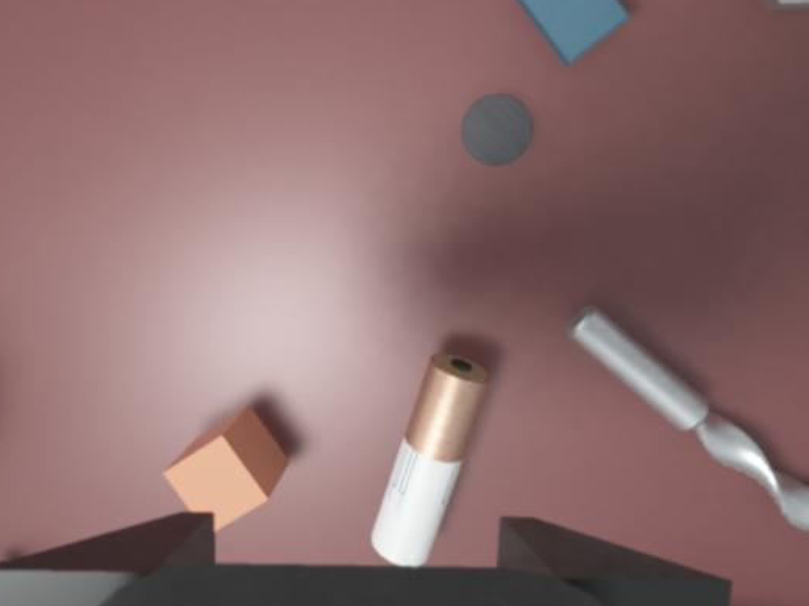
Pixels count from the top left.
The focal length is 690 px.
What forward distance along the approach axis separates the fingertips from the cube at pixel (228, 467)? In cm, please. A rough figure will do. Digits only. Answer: 8
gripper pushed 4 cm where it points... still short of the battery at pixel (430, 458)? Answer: Yes.
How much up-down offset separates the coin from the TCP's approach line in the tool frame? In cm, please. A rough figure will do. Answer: up 9
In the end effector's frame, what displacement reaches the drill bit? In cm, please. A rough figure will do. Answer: right 10, up 0 and forward 6
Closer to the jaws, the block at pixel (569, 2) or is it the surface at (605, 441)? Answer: surface at (605, 441)
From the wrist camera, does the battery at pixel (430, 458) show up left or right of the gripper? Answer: right
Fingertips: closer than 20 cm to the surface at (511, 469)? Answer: Yes.
